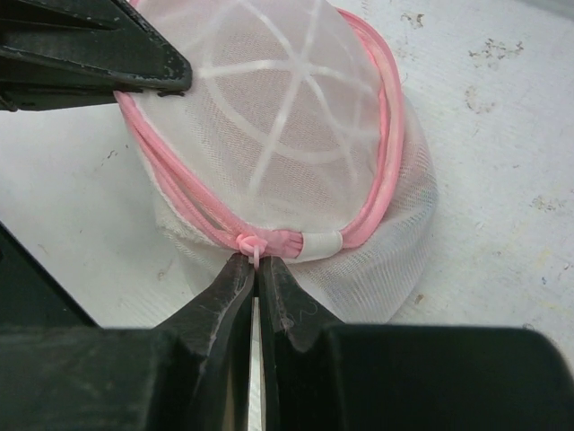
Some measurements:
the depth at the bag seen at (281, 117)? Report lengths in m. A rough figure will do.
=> Looks like 0.17 meters.
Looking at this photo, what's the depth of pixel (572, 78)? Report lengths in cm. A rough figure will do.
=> Maybe 29 centimeters.
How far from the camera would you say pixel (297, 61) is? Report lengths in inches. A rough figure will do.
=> The camera is 7 inches from pixel (297, 61).
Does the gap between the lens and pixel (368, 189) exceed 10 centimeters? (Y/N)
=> Y.
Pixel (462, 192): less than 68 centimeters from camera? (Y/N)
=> Y.
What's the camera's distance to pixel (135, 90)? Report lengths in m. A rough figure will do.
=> Close to 0.16 meters.
